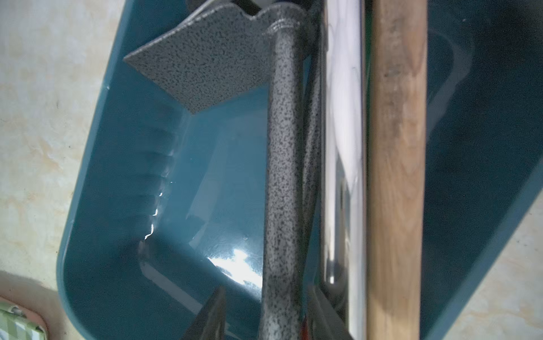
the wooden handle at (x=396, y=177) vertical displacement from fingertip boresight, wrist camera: up 5 cm
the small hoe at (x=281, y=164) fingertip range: 6 cm
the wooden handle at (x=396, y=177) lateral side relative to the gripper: right
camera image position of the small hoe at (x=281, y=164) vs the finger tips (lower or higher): higher
